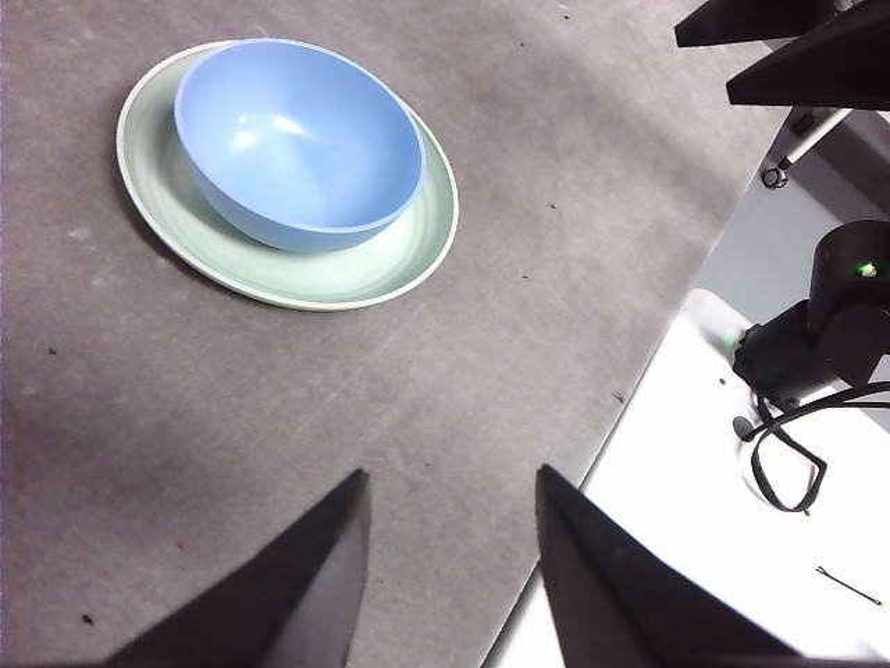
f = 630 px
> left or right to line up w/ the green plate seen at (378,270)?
left
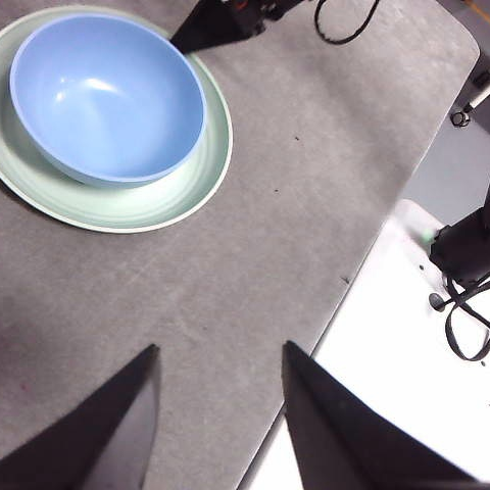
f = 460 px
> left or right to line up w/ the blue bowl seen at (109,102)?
left
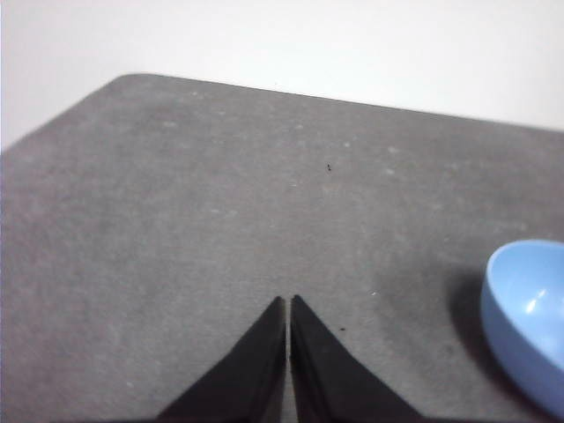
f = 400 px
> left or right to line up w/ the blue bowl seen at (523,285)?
right
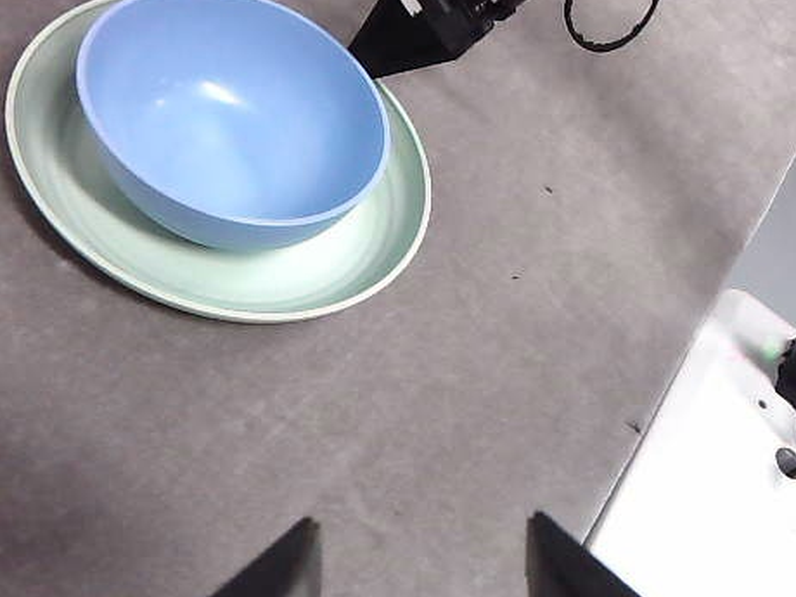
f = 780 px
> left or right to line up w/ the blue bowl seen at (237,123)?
left
